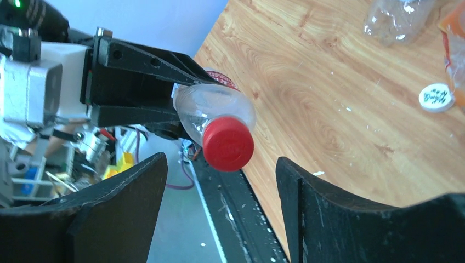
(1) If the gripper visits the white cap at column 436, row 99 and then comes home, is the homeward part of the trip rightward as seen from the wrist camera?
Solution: no
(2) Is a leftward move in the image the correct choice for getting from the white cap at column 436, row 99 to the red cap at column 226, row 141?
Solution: yes
